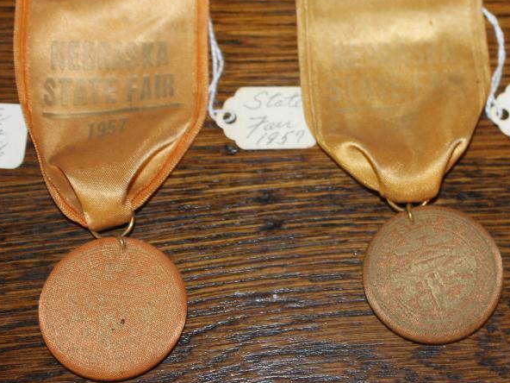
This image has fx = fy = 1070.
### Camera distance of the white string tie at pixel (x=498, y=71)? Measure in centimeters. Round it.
30 cm

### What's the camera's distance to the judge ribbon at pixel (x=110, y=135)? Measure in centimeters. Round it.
28 cm

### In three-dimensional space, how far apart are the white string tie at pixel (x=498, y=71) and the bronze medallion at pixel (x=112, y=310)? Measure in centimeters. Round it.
12 cm

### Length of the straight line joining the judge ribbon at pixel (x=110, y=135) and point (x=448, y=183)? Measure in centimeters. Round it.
9 cm

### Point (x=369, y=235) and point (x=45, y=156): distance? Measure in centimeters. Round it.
9 cm

